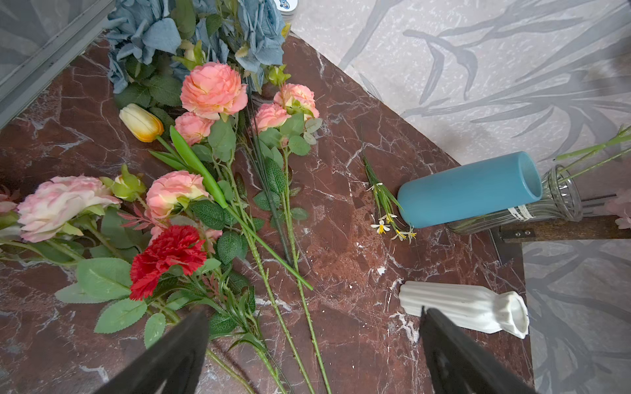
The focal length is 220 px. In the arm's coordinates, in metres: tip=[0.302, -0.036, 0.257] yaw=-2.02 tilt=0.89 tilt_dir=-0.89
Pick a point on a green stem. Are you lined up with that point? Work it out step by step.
Green stem: pixel (286, 194)
Spot straight below the gripper: (232, 288)
Offset right in the picture: about 0.069 m
Offset up in the picture: about 0.130 m
Picture right, in the arm's axes = (cos(yaw), sin(yaw)) = (cos(-2.02), sin(-2.02)) = (-0.434, -0.901)
Picture up, in the arm's axes = (-sin(yaw), cos(yaw)) = (0.901, -0.434)
Move = offset right * picture right + offset up * picture up = 0.069 * (-0.434, -0.901) + 0.130 * (0.901, -0.434) = (0.087, -0.119) m
Target = tip + move = (0.302, -0.036) + (0.087, -0.119) = (0.389, -0.155) m
Distance to move = sqrt(0.087^2 + (-0.119)^2) = 0.147 m
Lined up (within 0.02 m)? 0.147 >= 0.02, so no
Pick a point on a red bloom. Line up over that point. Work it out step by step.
Red bloom: pixel (176, 247)
Spot straight below the gripper: (232, 288)
Offset right in the picture: about -0.066 m
Offset up in the picture: about 0.040 m
Picture right, in the arm's axes = (cos(yaw), sin(yaw)) = (cos(-2.02), sin(-2.02)) = (-0.434, -0.901)
Picture up, in the arm's axes = (-sin(yaw), cos(yaw)) = (0.901, -0.434)
Move = offset right * picture right + offset up * picture up = -0.066 * (-0.434, -0.901) + 0.040 * (0.901, -0.434) = (0.065, 0.042) m
Target = tip + move = (0.302, -0.036) + (0.065, 0.042) = (0.367, 0.006) m
Distance to move = sqrt(0.065^2 + 0.042^2) = 0.077 m
Lined up already (within 0.02 m)? 0.077 >= 0.02, so no
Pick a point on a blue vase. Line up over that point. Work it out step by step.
Blue vase: pixel (491, 185)
Spot straight below the gripper: (232, 288)
Offset right in the picture: about 0.340 m
Offset up in the picture: about 0.136 m
Picture right, in the arm's axes = (cos(yaw), sin(yaw)) = (cos(-2.02), sin(-2.02)) = (-0.434, -0.901)
Picture up, in the arm's axes = (-sin(yaw), cos(yaw)) = (0.901, -0.434)
Move = offset right * picture right + offset up * picture up = 0.340 * (-0.434, -0.901) + 0.136 * (0.901, -0.434) = (-0.025, -0.365) m
Target = tip + move = (0.302, -0.036) + (-0.025, -0.365) = (0.277, -0.401) m
Distance to move = sqrt((-0.025)^2 + (-0.365)^2) = 0.366 m
Lined up already (within 0.02 m)? 0.366 >= 0.02, so no
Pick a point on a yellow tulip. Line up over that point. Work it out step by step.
Yellow tulip: pixel (145, 126)
Spot straight below the gripper: (232, 288)
Offset right in the picture: about -0.121 m
Offset up in the picture: about 0.174 m
Picture right, in the arm's axes = (cos(yaw), sin(yaw)) = (cos(-2.02), sin(-2.02)) = (-0.434, -0.901)
Picture up, in the arm's axes = (-sin(yaw), cos(yaw)) = (0.901, -0.434)
Move = offset right * picture right + offset up * picture up = -0.121 * (-0.434, -0.901) + 0.174 * (0.901, -0.434) = (0.209, 0.034) m
Target = tip + move = (0.302, -0.036) + (0.209, 0.034) = (0.511, -0.002) m
Distance to move = sqrt(0.209^2 + 0.034^2) = 0.212 m
Lined up already (within 0.02 m)? 0.212 >= 0.02, so no
